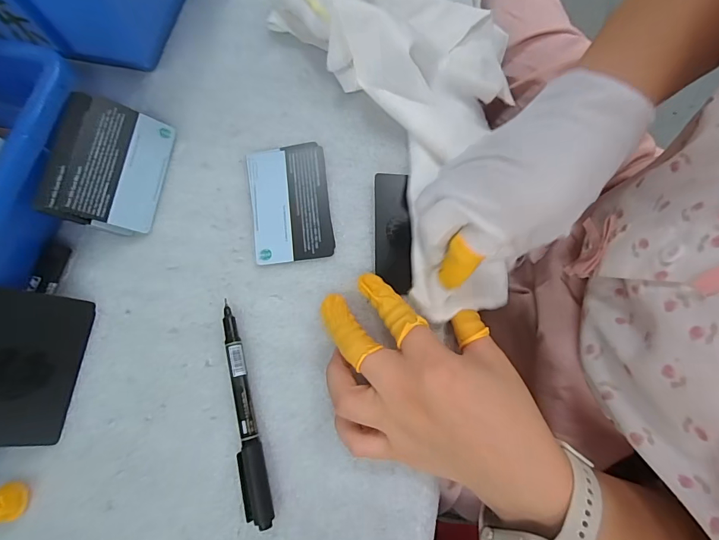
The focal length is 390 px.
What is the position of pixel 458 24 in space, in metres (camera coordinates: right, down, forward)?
(0.076, -0.190, 0.302)

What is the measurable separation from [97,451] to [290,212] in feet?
0.632

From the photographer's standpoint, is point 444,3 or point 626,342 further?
point 444,3

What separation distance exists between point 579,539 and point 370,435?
11.1 cm

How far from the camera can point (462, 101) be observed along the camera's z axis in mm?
292

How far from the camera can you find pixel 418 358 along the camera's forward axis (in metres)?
0.215

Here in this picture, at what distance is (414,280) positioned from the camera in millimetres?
258

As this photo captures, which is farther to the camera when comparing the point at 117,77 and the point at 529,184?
the point at 117,77

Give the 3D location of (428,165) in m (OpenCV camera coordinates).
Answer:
(0.048, -0.072, 0.269)

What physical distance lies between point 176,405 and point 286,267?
11.0 cm

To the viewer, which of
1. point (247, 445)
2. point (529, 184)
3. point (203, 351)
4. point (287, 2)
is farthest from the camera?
point (287, 2)

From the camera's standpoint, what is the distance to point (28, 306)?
0.241 metres

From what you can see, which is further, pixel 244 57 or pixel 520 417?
pixel 244 57

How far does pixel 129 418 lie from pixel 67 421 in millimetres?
41

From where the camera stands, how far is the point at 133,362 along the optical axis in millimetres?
253

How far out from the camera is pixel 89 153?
25.9 cm

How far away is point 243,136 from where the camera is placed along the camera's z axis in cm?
29.4

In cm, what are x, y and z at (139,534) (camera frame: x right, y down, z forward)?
(-12.7, 15.2, 22.5)

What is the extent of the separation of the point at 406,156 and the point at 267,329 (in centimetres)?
15.7

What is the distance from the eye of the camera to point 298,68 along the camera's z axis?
308 mm

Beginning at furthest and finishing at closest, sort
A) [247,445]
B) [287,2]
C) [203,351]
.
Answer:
1. [287,2]
2. [203,351]
3. [247,445]

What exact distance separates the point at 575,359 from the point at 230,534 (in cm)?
26.8

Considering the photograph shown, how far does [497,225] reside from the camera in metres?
0.208
